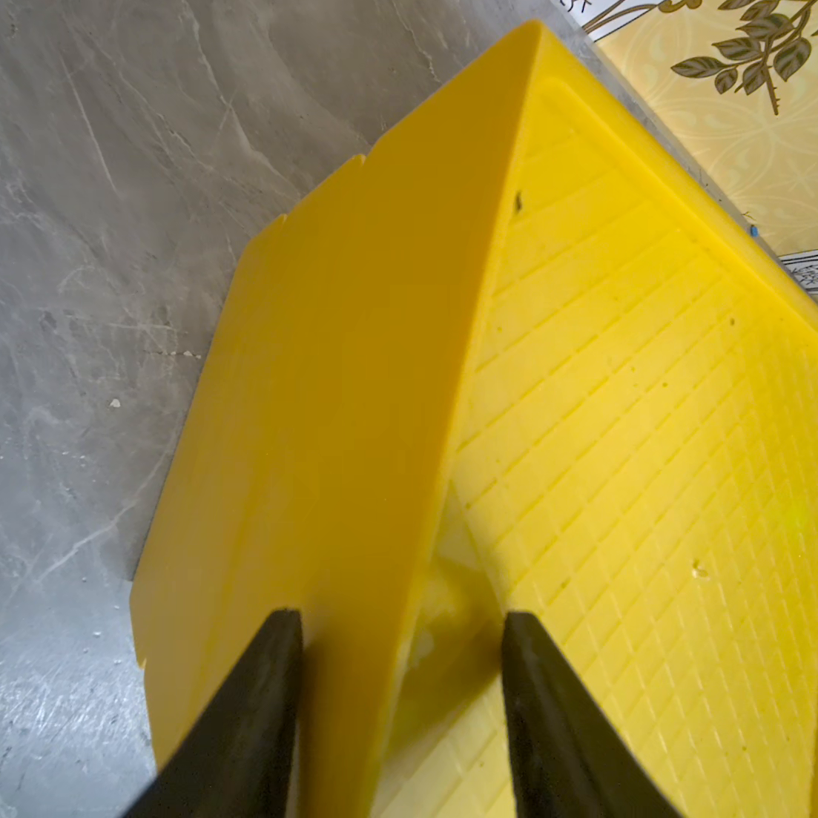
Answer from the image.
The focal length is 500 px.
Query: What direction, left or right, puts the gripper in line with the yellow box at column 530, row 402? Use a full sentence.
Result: The side of the gripper that the yellow box at column 530, row 402 is on is the right.
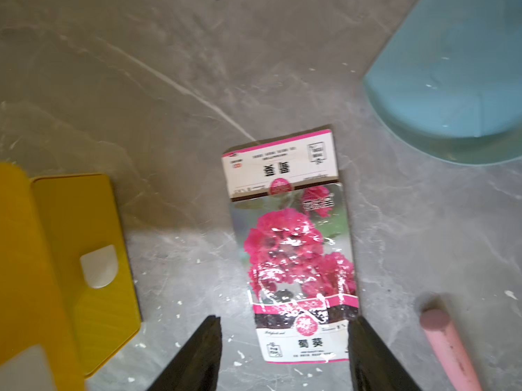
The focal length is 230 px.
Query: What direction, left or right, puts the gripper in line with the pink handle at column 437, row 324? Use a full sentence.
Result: The side of the gripper that the pink handle at column 437, row 324 is on is the right.
